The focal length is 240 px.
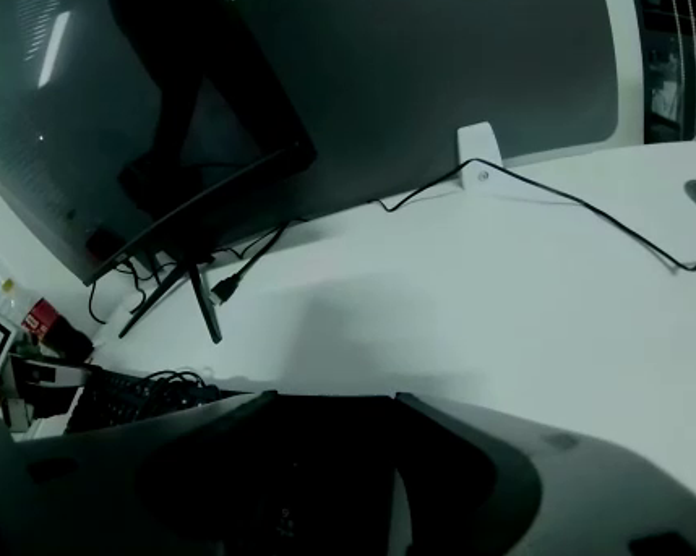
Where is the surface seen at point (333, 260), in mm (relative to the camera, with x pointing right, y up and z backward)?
(-14, 17, -236)

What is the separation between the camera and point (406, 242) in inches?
8.27

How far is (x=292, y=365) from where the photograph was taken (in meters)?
0.162

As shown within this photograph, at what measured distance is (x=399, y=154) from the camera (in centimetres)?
23.5

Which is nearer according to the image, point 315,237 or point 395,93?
point 395,93

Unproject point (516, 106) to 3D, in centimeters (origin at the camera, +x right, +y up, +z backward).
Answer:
(15.4, 15.5, -17.3)

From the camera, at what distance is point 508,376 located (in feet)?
0.339

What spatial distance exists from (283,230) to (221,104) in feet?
0.757

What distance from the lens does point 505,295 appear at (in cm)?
13.4

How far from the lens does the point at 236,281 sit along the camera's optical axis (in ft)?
0.910

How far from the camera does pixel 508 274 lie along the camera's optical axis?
0.144 meters

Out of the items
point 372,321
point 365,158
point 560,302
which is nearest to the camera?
point 560,302

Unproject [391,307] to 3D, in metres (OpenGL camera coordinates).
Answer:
(0.030, -0.020, -0.166)

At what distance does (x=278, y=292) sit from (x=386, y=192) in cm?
16.4

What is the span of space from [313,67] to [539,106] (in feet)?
0.680

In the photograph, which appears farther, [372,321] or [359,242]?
[359,242]

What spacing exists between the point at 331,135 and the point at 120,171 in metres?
0.199

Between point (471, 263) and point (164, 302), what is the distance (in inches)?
17.66

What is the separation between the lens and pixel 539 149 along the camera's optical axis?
0.645 ft

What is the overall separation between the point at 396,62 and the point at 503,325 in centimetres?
21.8

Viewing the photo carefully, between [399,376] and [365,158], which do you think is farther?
[365,158]

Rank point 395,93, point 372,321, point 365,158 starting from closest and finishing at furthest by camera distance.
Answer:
point 372,321 < point 395,93 < point 365,158

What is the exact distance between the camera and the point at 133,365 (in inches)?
10.12
